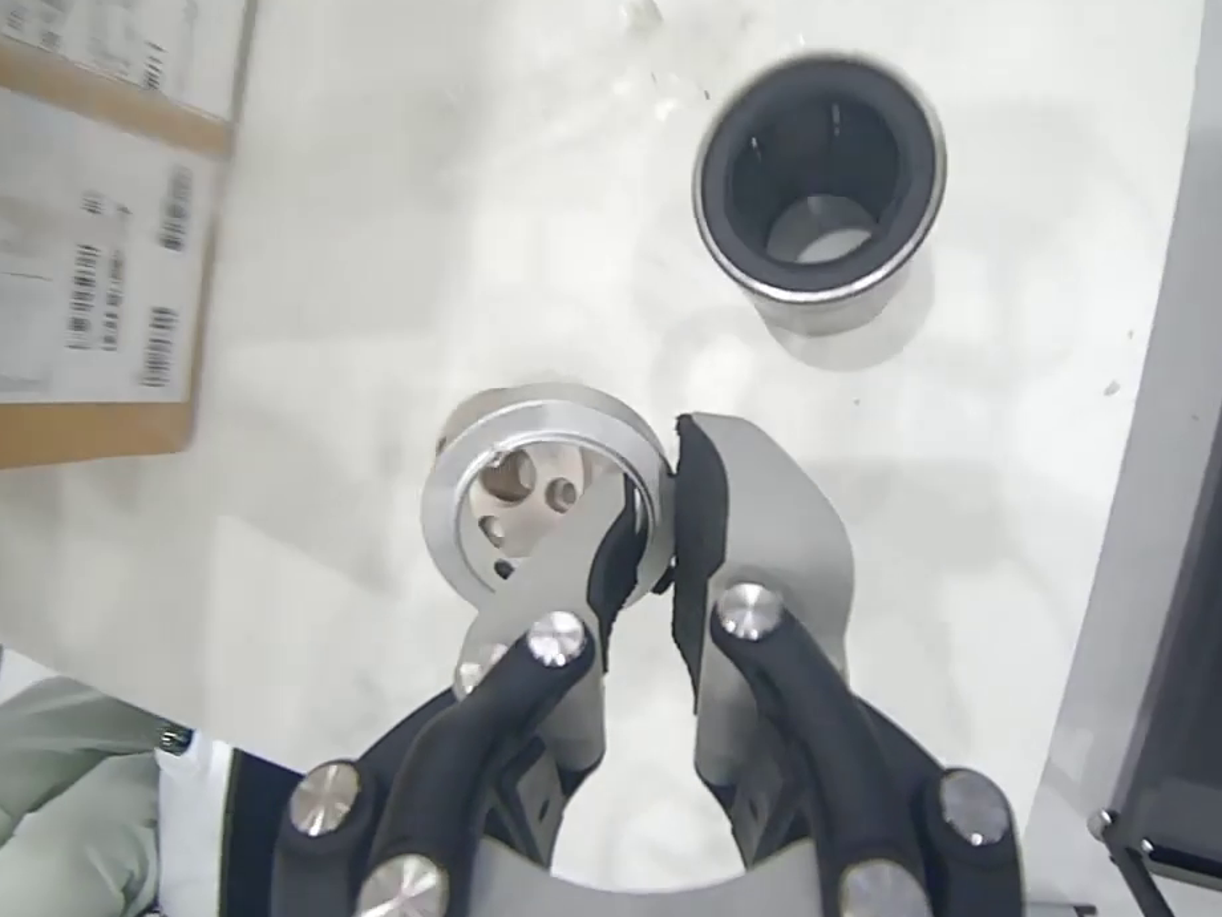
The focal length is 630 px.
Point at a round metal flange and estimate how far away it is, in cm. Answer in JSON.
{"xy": [817, 185], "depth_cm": 17.2}
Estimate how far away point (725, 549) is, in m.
0.10
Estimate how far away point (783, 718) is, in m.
0.08
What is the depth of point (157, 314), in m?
0.24
